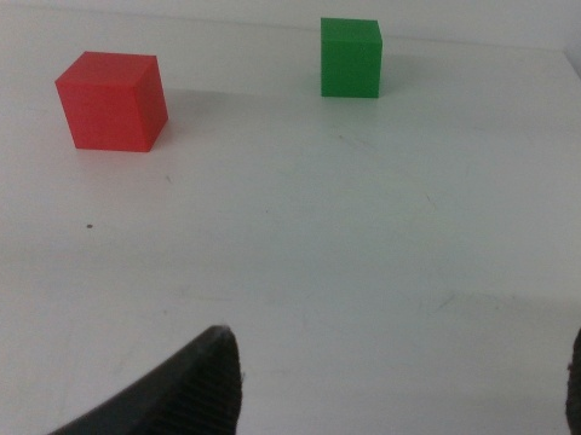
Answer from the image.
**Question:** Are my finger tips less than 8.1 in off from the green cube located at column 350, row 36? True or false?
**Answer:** False.

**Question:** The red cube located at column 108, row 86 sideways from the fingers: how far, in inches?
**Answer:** Left by 7.2 in.

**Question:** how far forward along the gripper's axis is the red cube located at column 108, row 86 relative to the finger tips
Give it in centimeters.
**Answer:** Approx. 26.5 cm.

